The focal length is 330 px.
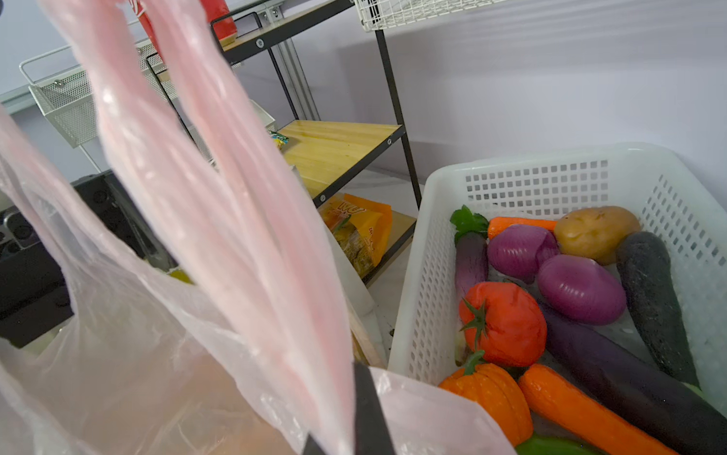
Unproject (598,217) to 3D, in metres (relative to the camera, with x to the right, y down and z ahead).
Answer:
(0.258, -0.013, 0.379)

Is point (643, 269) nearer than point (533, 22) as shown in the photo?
Yes

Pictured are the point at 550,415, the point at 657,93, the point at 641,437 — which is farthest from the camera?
the point at 657,93

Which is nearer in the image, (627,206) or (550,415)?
(550,415)

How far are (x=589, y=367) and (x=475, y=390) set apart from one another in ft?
0.332

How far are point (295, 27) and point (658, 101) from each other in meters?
0.389

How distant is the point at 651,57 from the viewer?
1.113 feet

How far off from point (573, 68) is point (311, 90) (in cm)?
60.2

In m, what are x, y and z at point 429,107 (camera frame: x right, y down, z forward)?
(0.117, -0.203, 0.579)

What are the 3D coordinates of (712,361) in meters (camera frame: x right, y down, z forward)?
(0.276, 0.097, 0.288)

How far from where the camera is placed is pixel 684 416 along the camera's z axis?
254mm

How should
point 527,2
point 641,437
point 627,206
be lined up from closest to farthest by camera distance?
point 641,437
point 527,2
point 627,206

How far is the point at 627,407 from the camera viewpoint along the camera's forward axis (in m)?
0.275

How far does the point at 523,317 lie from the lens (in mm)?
312

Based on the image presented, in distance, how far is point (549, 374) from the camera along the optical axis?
11.89 inches

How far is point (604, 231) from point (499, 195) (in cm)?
12.5

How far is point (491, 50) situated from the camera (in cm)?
44.5

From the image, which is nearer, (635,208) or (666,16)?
(666,16)

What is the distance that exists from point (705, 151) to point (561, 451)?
320 mm

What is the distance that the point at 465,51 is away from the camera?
472 millimetres

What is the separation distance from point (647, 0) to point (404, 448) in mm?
423

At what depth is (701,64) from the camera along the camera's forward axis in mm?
318

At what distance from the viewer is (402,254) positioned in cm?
52.7
